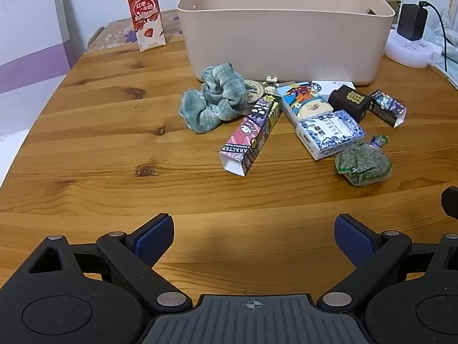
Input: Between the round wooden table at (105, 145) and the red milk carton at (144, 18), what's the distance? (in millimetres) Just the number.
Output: 273
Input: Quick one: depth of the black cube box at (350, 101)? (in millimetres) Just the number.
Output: 317
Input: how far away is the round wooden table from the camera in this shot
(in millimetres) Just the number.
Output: 322
